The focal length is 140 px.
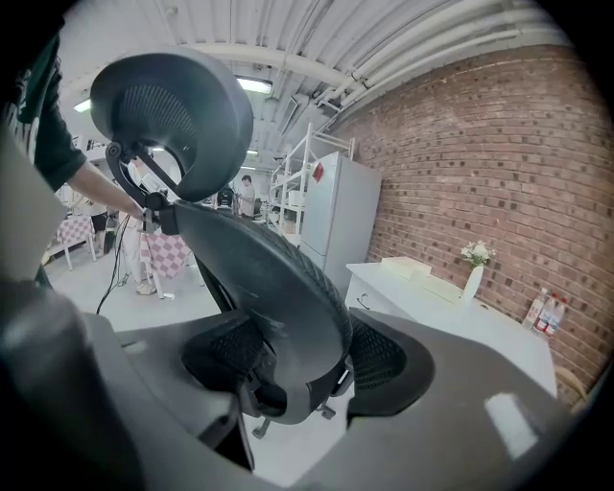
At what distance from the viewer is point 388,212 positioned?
1.271 m

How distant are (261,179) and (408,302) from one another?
19.122 ft

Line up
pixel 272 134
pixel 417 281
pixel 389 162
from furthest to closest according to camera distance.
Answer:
pixel 272 134, pixel 389 162, pixel 417 281

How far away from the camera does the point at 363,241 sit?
1.367 meters

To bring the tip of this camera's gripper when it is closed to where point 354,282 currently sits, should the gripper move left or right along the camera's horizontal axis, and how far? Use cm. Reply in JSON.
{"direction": "right", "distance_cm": 32.8}

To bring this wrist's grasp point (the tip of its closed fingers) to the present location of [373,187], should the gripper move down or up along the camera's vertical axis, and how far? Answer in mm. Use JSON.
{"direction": "up", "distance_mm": 534}

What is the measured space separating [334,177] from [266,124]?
10.395 ft

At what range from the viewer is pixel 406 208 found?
42.91 inches

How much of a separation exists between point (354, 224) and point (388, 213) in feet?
1.204

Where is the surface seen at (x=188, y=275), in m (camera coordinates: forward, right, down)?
(1.684, -1.646, 0.514)

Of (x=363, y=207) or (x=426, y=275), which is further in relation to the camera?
(x=363, y=207)

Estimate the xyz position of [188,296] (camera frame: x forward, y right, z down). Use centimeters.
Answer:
(130.6, -131.5, 64.8)

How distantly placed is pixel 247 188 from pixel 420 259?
3266 millimetres

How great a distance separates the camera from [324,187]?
1191 millimetres

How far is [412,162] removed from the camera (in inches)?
39.33

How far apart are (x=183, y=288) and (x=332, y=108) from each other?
320.1 centimetres

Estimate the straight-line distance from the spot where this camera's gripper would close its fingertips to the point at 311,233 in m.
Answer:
1.328

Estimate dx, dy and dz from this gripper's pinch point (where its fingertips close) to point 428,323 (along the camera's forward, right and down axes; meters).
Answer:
(0.321, 0.495, 0.284)

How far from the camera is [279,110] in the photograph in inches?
91.70

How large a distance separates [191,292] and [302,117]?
3.103 meters

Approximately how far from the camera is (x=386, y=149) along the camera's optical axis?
48.79 inches

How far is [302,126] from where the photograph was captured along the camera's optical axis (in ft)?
7.821

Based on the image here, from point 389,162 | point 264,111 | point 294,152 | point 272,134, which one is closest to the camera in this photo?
point 389,162

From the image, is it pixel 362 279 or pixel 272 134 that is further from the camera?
pixel 272 134

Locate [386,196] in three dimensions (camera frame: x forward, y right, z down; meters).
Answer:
(1.287, 0.787, -0.422)

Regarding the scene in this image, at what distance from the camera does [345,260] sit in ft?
4.418
